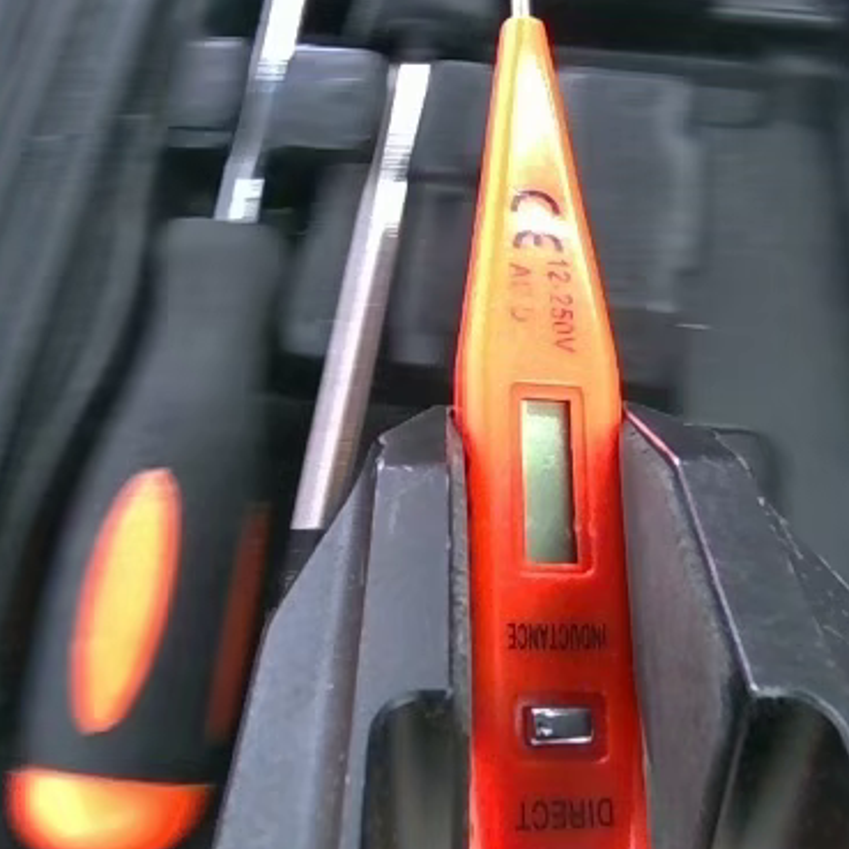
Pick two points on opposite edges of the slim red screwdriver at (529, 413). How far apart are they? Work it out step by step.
Actual size ≈ 1.7 cm
Opposite edges: (456, 415), (622, 411)
Size in the image = √((622 − 456)² + (415 − 411)²) = 166 px
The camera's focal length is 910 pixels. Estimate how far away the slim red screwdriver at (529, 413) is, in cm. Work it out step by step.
Depth = focal length × actual size ÷ size in the image = 910 × 1.7 ÷ 166 = 9.3 cm
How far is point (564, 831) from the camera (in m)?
0.08
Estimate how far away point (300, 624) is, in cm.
6.5
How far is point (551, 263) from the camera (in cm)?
10.0
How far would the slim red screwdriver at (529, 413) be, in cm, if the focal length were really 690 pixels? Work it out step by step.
Depth = focal length × actual size ÷ size in the image = 690 × 1.7 ÷ 166 = 7.1 cm
